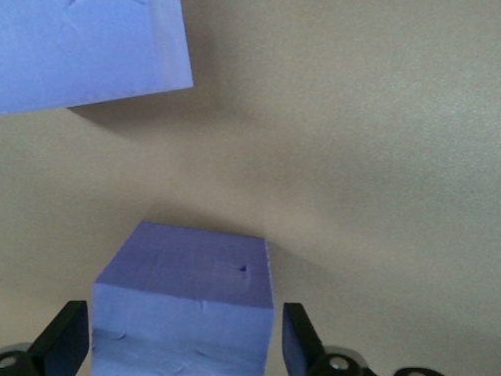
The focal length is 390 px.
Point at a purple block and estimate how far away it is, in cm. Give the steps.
Position in the image: (184, 310)
Opposite edges: (93, 319), (272, 324)
Apparent size = sqrt((272 - 93)^2 + (324 - 319)^2) = 179 px
True size: about 5.9 cm
Distance = focal length * true size / apparent size = 390 * 5.9 / 179 = 12.9 cm
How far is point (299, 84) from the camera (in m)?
0.161
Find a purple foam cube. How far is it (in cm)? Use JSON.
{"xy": [60, 22], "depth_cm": 10.6}
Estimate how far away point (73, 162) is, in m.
0.180
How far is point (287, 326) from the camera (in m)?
0.143
